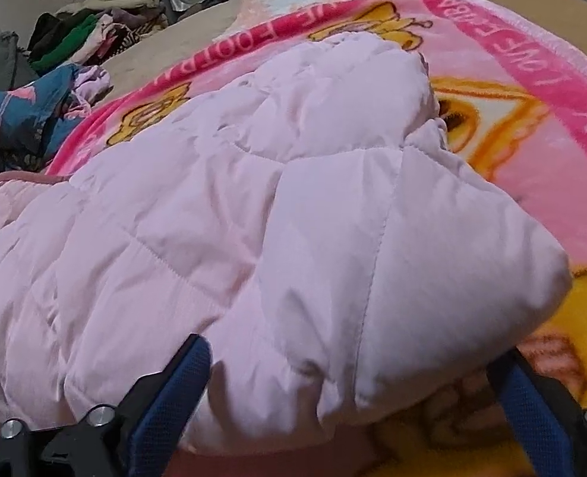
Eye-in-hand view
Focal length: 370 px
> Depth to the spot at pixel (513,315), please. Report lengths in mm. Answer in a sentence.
Along the camera's viewing axis, the spot at pixel (513,315) is 84 mm out.
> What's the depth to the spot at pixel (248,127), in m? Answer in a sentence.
The camera is separated from the spot at pixel (248,127) by 0.202 m.
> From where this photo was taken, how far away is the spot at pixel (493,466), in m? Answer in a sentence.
The distance from the camera to the spot at pixel (493,466) is 0.127 m.
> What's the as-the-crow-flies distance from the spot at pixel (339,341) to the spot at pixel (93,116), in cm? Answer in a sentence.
The distance from the spot at pixel (339,341) to the spot at pixel (93,116) is 86.2 cm.
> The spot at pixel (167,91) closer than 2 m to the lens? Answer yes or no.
Yes
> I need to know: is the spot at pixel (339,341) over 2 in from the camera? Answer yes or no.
Yes
